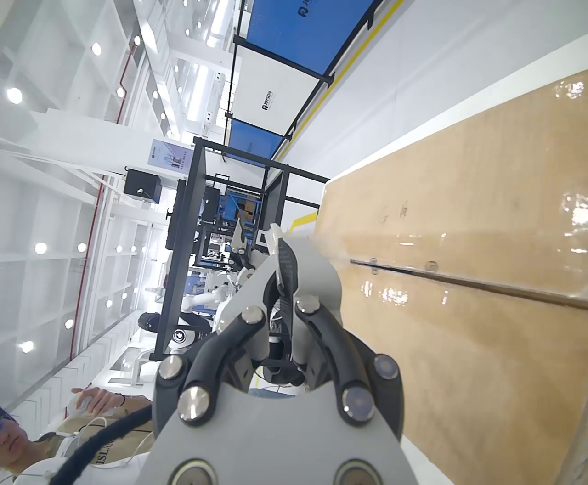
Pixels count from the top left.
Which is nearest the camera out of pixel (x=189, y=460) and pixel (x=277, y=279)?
It looks like pixel (x=189, y=460) is nearer.

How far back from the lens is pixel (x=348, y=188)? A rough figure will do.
Roughly 30 cm from the viewpoint.

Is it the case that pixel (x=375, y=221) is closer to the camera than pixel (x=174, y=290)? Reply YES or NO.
YES.

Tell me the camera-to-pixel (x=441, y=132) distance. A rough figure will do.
17 cm, roughly.

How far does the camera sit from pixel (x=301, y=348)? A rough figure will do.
About 9 cm.

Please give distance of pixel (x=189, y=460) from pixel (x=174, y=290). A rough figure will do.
Somewhere around 81 cm.

